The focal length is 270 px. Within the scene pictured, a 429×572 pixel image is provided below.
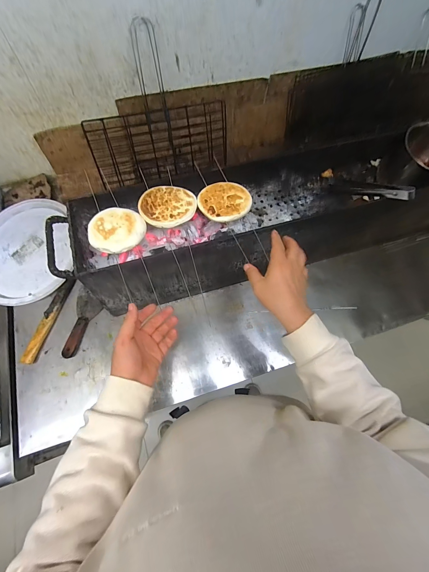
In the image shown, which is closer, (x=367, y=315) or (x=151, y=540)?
(x=151, y=540)

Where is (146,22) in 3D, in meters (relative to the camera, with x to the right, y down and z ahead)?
(-0.157, -0.606, 0.613)

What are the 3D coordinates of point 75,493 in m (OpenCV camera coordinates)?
(-0.168, 0.251, 0.322)

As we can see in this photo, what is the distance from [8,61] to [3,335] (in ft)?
2.128

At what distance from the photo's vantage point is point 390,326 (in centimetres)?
73.9

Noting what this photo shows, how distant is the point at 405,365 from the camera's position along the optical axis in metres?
1.579

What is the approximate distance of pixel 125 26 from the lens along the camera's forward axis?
1.985 ft

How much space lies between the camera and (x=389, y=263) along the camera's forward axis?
32.12 inches

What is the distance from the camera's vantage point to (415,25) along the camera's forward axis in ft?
2.651

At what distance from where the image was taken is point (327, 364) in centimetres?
38.6

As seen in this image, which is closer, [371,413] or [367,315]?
[371,413]

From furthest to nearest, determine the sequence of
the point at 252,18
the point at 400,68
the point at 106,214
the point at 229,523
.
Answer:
1. the point at 400,68
2. the point at 252,18
3. the point at 106,214
4. the point at 229,523

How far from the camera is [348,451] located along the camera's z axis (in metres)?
0.265

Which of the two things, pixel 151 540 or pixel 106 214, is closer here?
pixel 151 540

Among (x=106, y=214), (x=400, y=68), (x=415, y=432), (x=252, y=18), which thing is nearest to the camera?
(x=415, y=432)

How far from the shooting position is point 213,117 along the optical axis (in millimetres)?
866

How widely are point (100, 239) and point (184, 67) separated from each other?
0.559 m

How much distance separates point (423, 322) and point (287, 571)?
5.717 ft

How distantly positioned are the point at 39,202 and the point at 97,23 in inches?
18.87

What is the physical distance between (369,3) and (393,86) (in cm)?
29.4

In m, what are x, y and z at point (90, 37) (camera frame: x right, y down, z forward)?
(-0.284, -0.567, 0.608)

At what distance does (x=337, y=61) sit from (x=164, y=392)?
3.553 ft

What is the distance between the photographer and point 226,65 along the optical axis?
0.751 meters
